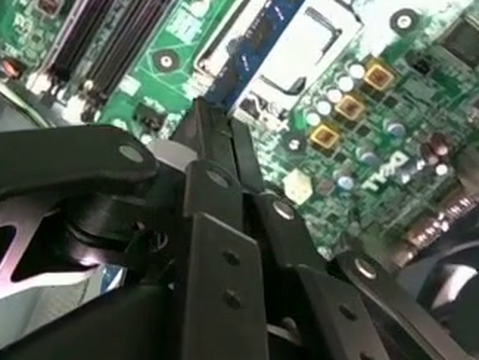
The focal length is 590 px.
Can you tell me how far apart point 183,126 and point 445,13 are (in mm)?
154

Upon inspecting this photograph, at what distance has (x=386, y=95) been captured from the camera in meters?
0.282

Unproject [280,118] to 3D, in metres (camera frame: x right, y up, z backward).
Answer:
(0.019, 0.029, -0.284)

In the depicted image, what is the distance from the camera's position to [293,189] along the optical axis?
1.010 ft

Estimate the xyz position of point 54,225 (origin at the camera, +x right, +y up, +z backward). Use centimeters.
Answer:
(-3.6, -0.9, -10.9)

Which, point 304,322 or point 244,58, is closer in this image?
point 304,322

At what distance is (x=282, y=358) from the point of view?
0.301ft

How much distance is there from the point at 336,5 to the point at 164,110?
93 mm

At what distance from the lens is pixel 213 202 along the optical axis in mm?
117

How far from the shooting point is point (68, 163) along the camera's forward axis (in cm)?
10.2

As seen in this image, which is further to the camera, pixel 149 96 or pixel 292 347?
pixel 149 96

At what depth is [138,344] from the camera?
78 millimetres

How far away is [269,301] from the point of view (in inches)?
4.34

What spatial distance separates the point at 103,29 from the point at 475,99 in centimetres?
17.3

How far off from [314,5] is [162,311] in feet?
0.641

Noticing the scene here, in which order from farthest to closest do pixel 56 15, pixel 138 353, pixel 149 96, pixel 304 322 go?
pixel 149 96 → pixel 56 15 → pixel 304 322 → pixel 138 353

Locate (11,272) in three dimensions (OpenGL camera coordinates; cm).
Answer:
(-4.0, -1.6, -9.8)

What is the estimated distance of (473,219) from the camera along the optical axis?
0.254 meters

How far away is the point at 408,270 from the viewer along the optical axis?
26.8 centimetres

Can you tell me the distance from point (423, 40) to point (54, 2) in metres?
0.164

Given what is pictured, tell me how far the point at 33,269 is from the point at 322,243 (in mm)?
240

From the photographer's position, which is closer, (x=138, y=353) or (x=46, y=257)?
(x=138, y=353)

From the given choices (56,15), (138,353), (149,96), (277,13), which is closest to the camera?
(138,353)
